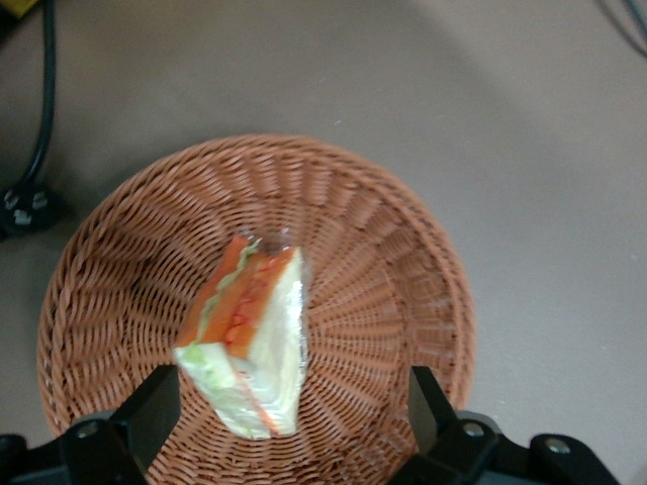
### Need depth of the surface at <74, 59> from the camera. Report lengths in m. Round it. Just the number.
0.29

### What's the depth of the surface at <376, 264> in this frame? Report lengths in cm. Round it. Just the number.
31

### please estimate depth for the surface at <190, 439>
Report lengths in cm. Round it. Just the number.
30

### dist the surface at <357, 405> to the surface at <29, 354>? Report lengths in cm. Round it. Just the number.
25

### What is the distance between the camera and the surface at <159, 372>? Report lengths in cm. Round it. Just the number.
14

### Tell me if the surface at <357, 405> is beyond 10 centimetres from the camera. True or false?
true

